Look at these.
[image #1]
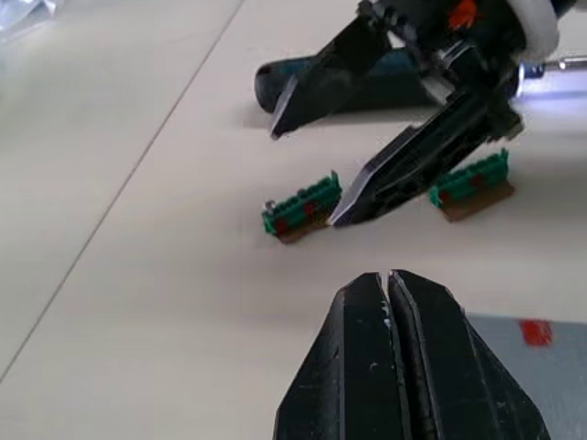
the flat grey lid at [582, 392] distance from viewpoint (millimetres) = 159
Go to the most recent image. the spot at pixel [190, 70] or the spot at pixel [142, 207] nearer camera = spot at pixel [142, 207]
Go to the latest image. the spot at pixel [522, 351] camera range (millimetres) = 172
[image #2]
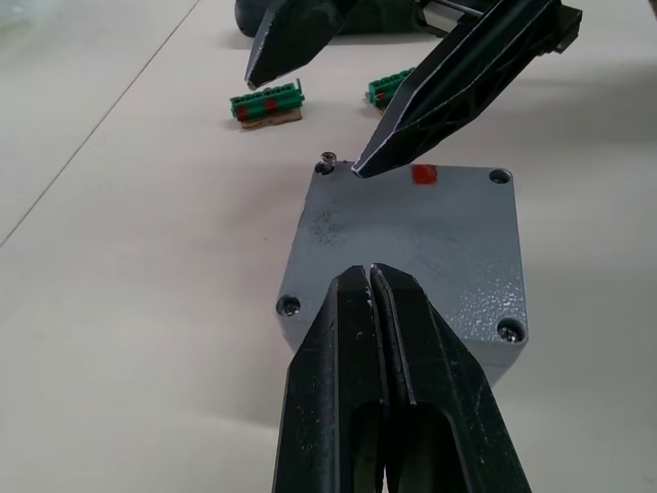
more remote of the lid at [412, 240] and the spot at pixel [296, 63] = spot at pixel [296, 63]
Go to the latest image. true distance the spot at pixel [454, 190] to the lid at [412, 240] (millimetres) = 28
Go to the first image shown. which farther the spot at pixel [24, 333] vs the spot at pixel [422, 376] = spot at pixel [24, 333]
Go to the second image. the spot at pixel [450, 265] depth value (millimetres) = 134
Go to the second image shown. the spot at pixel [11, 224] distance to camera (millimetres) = 247
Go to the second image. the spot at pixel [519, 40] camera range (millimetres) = 120
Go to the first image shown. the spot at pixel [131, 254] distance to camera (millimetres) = 317
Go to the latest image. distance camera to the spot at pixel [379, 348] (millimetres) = 65
